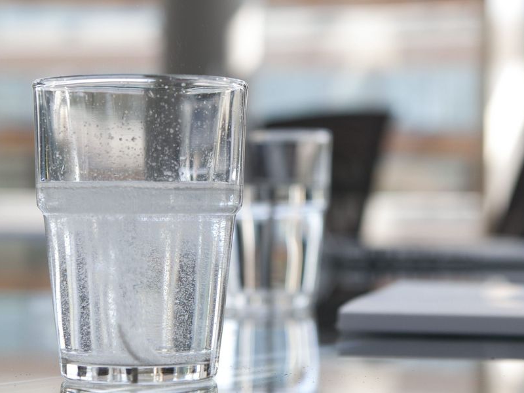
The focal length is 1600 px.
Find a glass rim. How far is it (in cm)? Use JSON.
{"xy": [137, 82], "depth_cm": 61.8}
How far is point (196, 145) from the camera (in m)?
0.629
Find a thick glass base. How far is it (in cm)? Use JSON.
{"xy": [137, 373], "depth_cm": 62.2}
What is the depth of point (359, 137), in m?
3.144
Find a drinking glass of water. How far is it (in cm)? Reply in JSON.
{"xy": [139, 219], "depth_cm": 62.7}
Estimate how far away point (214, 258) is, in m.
0.651
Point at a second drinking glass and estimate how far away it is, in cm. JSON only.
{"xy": [280, 221], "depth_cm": 107.8}
